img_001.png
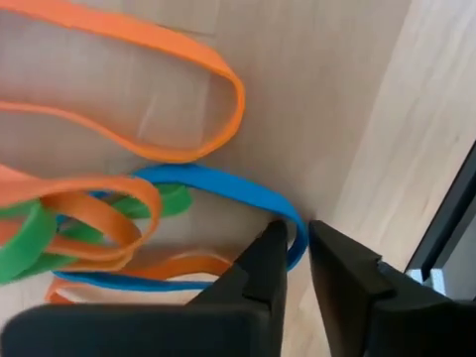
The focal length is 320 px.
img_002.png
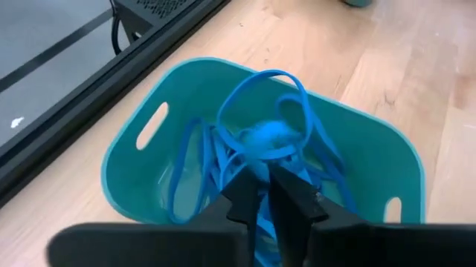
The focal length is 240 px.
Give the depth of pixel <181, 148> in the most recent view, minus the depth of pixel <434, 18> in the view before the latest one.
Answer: 0.102 meters
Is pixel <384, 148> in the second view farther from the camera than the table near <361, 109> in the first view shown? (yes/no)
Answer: Yes
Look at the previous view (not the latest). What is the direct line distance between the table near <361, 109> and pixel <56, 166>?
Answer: 0.075 meters
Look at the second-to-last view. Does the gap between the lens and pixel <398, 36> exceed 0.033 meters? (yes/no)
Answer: Yes
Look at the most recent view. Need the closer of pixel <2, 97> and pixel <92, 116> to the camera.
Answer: Pixel <92, 116>
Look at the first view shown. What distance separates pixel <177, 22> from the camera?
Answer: 0.063 meters
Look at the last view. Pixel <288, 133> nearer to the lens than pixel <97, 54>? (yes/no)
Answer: Yes
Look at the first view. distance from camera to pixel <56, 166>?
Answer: 0.075 meters
